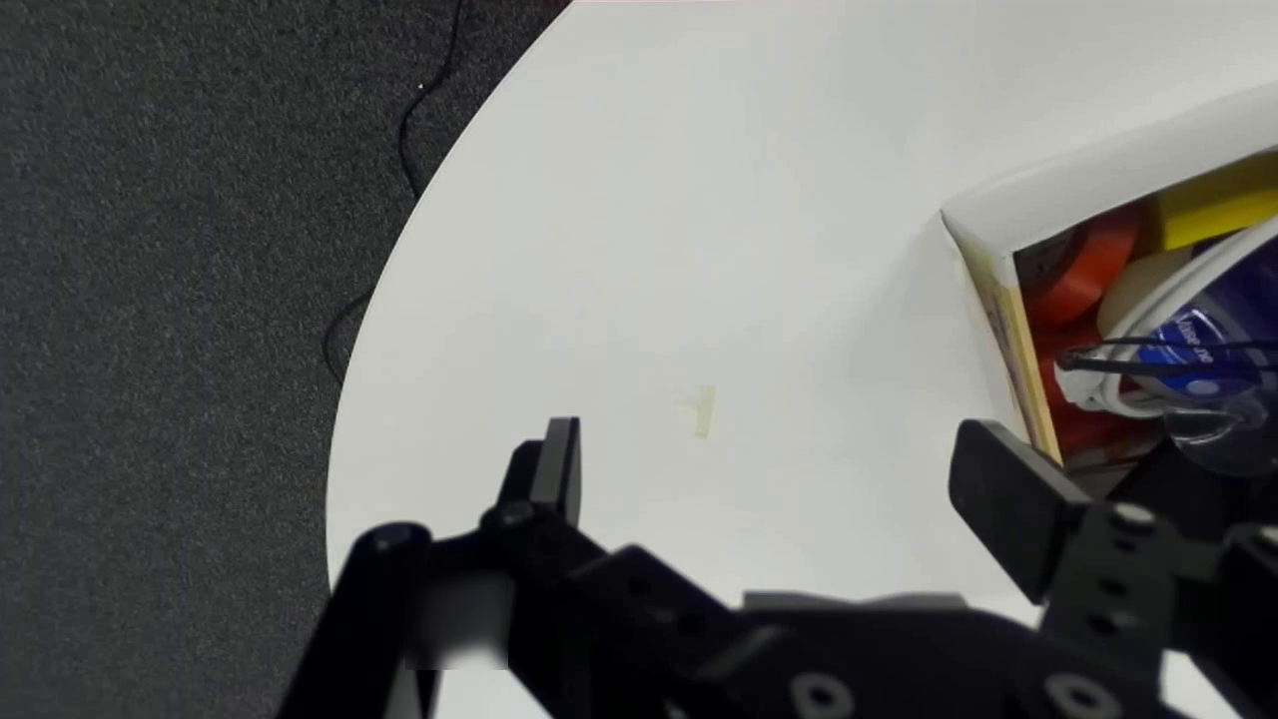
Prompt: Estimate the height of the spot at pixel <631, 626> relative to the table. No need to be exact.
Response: Its height is 318mm.

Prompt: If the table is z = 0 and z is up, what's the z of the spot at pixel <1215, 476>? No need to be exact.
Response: It's 89mm up.

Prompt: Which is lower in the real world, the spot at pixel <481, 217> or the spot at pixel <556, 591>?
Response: It's the spot at pixel <481, 217>.

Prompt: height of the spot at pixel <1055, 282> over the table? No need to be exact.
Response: Its height is 63mm.

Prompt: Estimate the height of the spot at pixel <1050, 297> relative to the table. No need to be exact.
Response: It's 62mm up.

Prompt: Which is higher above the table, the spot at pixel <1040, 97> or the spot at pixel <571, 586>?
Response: The spot at pixel <571, 586> is higher.

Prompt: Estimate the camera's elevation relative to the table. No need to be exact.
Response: It's 381mm up.

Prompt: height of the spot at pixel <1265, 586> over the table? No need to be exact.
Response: It's 288mm up.

